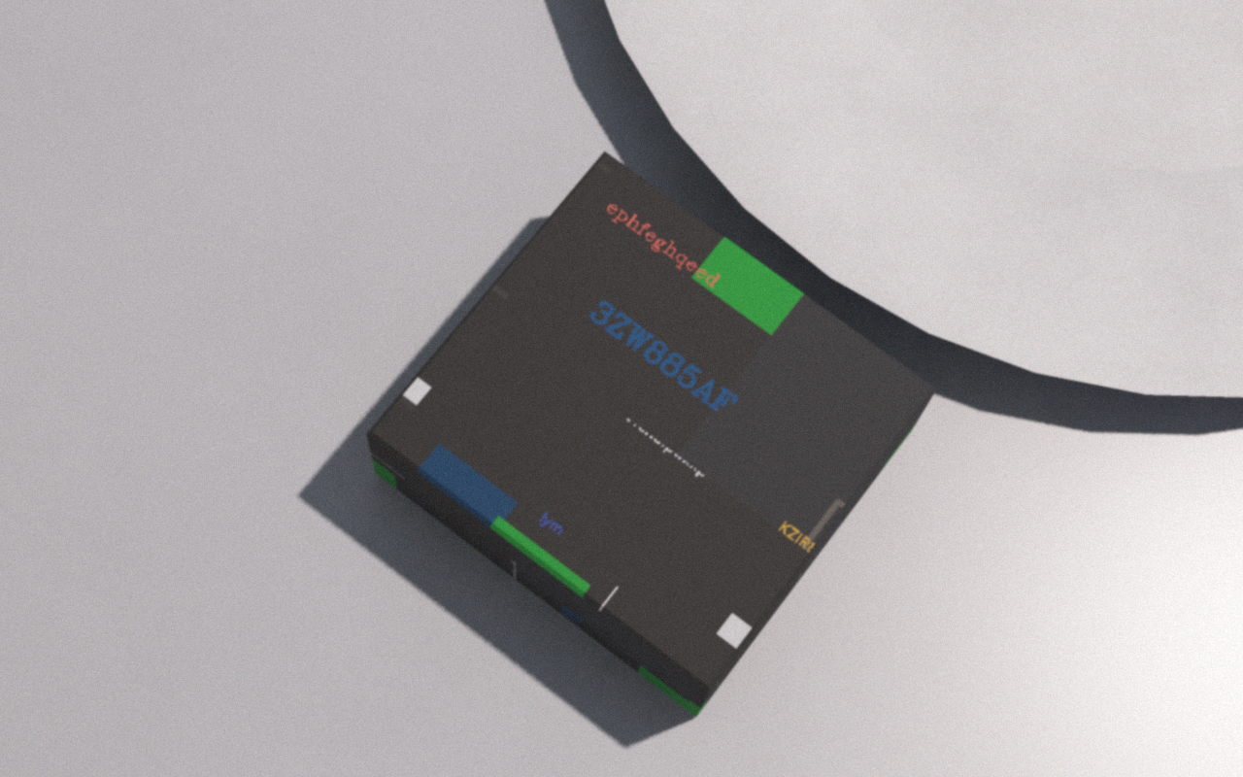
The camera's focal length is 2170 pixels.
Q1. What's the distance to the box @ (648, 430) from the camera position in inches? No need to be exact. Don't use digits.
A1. Fifteen inches.

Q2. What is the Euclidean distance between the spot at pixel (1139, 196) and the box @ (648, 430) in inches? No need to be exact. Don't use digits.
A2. Five inches.

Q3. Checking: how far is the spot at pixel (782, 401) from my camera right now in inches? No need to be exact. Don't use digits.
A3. Sixteen inches.

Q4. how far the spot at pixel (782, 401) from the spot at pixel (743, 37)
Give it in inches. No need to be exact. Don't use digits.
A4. Three inches.

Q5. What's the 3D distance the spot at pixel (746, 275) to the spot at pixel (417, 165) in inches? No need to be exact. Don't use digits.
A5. Three inches.

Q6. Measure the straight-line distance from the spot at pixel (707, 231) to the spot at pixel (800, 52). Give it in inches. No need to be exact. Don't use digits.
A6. Two inches.

